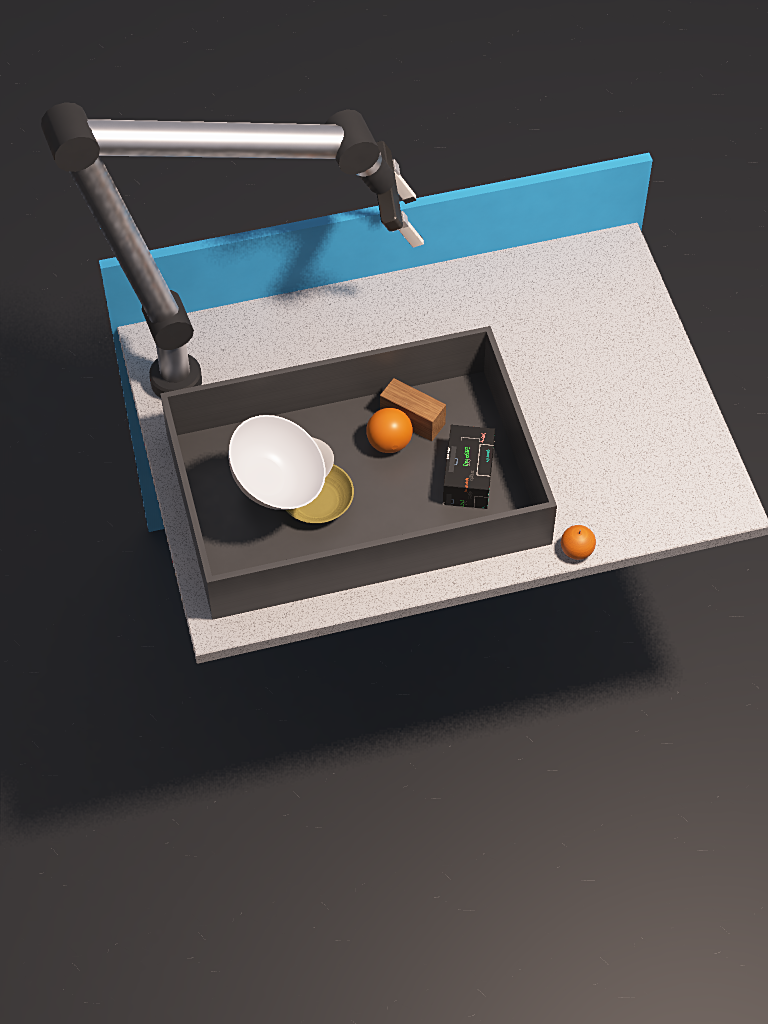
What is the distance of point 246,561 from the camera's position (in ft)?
11.246

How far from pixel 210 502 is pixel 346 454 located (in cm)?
25.9

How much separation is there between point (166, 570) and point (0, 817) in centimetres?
64.3

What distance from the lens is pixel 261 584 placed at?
331.5 centimetres

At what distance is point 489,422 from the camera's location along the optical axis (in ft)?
11.780

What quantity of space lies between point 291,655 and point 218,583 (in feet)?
2.863

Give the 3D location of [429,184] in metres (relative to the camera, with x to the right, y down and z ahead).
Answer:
(0.111, -0.797, 4.854)

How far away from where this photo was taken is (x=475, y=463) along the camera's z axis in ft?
11.376

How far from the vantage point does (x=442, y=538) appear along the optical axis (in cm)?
334.2

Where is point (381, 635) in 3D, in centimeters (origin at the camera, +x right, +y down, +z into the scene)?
(-0.5, 25.7, 415.4)

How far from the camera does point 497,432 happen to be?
357.8 cm

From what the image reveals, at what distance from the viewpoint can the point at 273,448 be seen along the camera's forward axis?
3.434m

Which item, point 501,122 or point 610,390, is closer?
point 610,390

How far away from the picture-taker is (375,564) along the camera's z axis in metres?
3.355

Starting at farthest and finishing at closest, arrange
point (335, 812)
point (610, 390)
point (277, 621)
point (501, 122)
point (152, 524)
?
point (501, 122) > point (152, 524) > point (335, 812) > point (610, 390) > point (277, 621)

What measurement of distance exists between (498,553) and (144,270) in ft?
2.522

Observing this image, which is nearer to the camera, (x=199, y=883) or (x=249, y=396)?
(x=249, y=396)

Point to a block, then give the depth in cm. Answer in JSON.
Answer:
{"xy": [415, 408], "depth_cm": 353.3}
